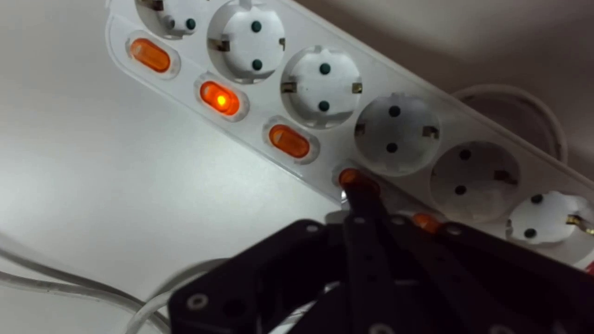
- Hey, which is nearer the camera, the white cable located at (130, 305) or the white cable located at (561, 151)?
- The white cable located at (561, 151).
